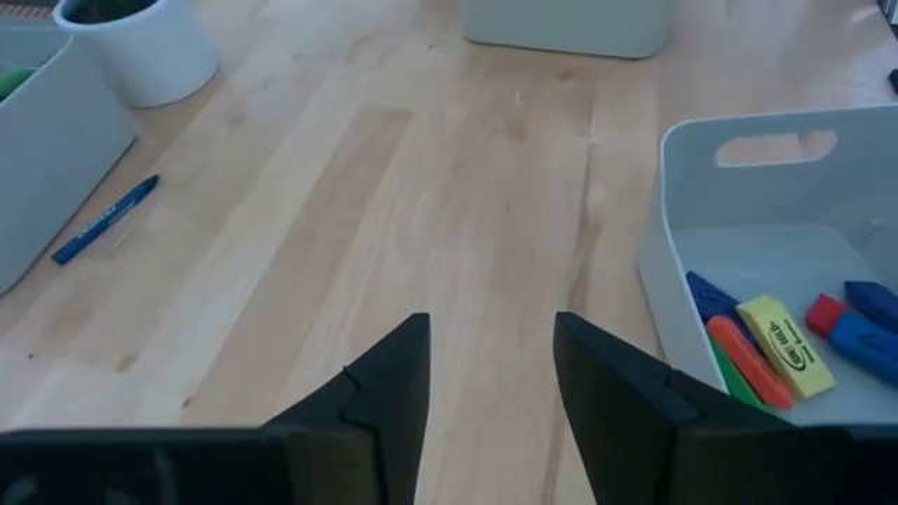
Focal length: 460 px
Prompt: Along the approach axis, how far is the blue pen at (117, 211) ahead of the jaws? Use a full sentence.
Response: To be level with the blue pen at (117, 211), the gripper must still advance 21.6cm.

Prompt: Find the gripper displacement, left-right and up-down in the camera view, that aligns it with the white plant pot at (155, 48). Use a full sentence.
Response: The gripper is lined up with the white plant pot at (155, 48) once it moves 25.2cm to the left and 9.0cm up.

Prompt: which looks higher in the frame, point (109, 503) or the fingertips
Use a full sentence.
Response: In the frame, the fingertips appear higher than point (109, 503).

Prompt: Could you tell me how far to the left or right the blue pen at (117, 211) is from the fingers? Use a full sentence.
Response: Lining my fingers up with the blue pen at (117, 211) takes a sideways move of 25.1cm to the left.

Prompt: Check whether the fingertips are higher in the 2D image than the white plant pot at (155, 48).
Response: No.

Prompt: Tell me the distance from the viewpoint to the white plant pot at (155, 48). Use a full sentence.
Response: The distance from the camera to the white plant pot at (155, 48) is 36.4cm.

